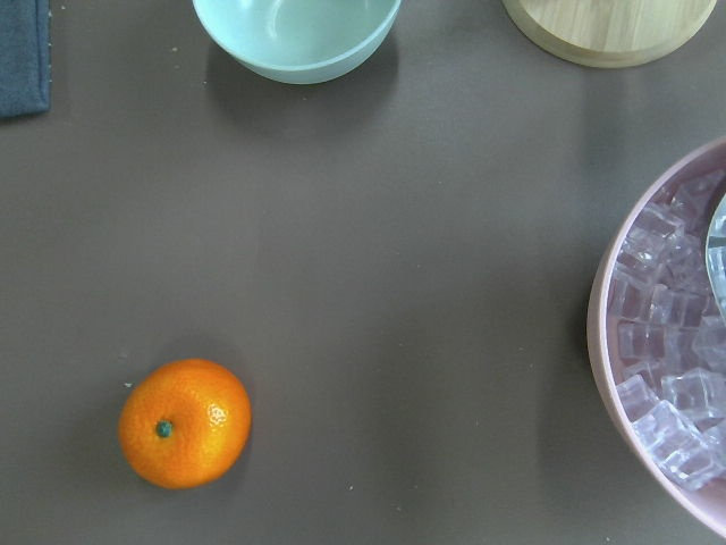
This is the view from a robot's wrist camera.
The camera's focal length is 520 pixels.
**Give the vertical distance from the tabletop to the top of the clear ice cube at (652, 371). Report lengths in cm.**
around 4.2 centimetres

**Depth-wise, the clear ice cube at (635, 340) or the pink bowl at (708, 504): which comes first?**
the pink bowl

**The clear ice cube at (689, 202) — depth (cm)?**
around 28.5 centimetres

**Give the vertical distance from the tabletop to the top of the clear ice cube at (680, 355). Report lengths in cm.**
around 4.1 centimetres

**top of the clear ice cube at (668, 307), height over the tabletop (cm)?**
around 3.6 centimetres

